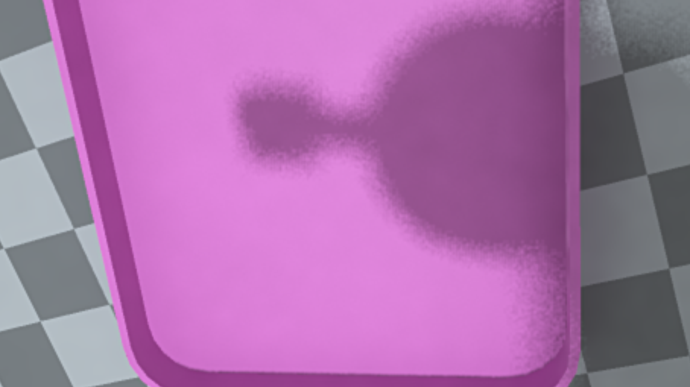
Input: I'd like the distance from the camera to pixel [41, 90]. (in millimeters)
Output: 270 mm
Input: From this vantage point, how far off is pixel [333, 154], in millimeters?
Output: 256 mm
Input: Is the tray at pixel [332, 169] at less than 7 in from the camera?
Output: no
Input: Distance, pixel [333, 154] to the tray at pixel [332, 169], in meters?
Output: 0.005 m
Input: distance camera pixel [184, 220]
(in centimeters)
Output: 27.4 cm
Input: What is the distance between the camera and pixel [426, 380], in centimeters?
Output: 27.6 cm
